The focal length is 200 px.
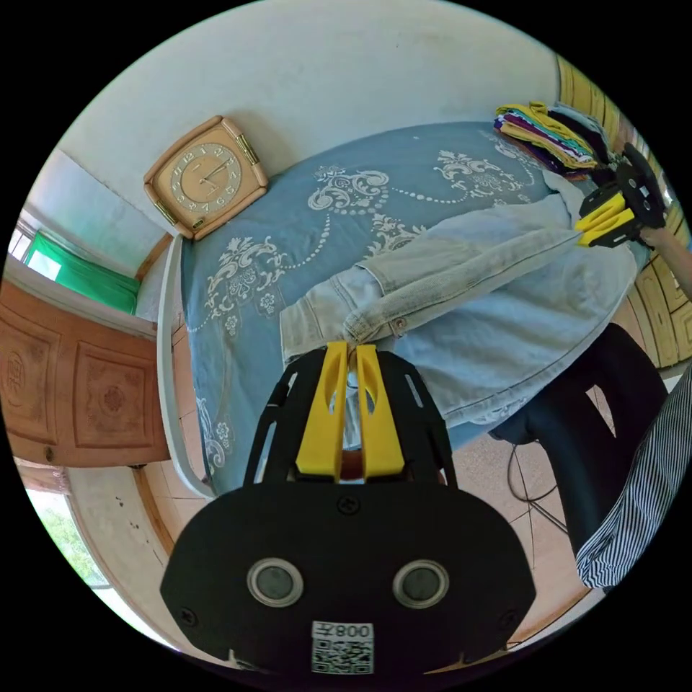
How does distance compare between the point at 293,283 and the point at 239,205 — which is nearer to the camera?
the point at 293,283

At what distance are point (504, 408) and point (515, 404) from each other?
2.7 centimetres

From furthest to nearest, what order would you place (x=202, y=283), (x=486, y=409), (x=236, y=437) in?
1. (x=202, y=283)
2. (x=236, y=437)
3. (x=486, y=409)

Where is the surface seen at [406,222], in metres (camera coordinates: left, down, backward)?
(-0.162, -0.350, -0.473)

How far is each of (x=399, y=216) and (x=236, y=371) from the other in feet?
2.01

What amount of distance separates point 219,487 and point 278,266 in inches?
25.23

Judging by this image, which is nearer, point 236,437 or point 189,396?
point 236,437

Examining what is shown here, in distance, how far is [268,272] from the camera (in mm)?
541

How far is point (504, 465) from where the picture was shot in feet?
2.57

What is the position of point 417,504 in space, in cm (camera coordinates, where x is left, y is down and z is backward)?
(-2.0, 4.4, -4.6)

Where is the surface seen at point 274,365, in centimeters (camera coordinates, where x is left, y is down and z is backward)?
(17.2, 3.2, -46.5)

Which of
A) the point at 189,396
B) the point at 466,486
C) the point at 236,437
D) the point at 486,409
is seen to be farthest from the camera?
the point at 189,396

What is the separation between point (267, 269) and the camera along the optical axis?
545mm

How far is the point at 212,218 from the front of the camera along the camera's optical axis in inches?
25.80

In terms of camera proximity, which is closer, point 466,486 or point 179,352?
point 466,486

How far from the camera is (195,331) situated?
56.0 cm

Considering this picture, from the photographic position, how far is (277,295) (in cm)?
51.2

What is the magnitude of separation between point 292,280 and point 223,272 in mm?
310

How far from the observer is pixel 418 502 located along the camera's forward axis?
0.05m

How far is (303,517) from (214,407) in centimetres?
57.4

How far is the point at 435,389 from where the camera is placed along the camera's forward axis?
35.7 cm

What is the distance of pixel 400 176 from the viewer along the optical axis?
0.52m

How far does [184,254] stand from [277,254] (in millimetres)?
520
